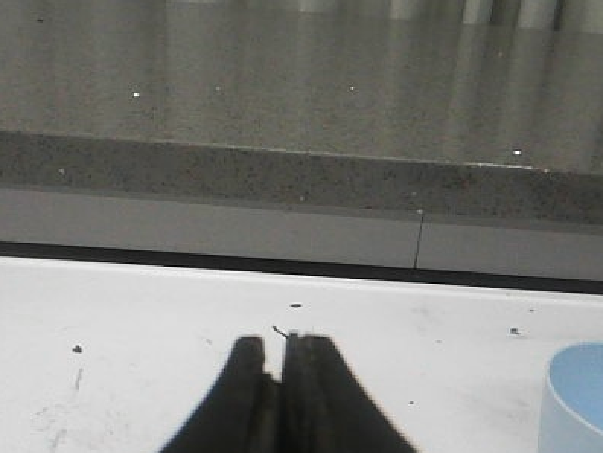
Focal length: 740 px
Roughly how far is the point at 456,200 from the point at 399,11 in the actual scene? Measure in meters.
0.652m
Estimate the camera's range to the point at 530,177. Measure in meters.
Roughly 0.519m from the viewpoint.
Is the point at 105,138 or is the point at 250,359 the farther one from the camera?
The point at 105,138 is the more distant one.
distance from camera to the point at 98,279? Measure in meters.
Looks like 0.522m.
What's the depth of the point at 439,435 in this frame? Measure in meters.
Estimated at 0.401m.
